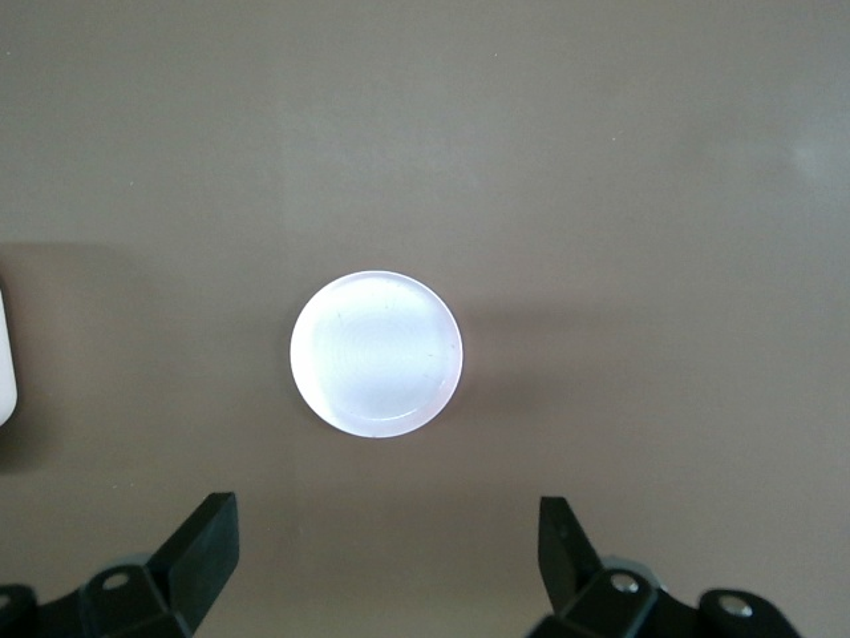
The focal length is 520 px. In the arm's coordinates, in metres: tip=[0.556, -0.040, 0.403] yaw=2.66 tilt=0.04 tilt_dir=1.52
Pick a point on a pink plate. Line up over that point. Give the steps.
Pink plate: at (377, 354)
Spot straight below the gripper: (409, 321)
Gap right in the image ≈ -0.035 m
Gap up in the image ≈ -0.037 m
Image right, in the arm's axes = (cos(yaw), sin(yaw)) = (cos(2.66), sin(2.66)) = (-0.886, 0.463)
Image up, in the arm's axes = (-sin(yaw), cos(yaw)) = (-0.463, -0.886)
Move = gap right × image right + gap up × image up = -0.035 × (-0.886, 0.463) + (-0.037) × (-0.463, -0.886) = (0.048, 0.017) m
New position = tip + move = (0.556, -0.040) + (0.048, 0.017) = (0.604, -0.023) m
Distance to move = √(0.048² + 0.017²) = 0.051 m
Lined up before moving (within 0.02 m)? 0.051 ≥ 0.02, so no
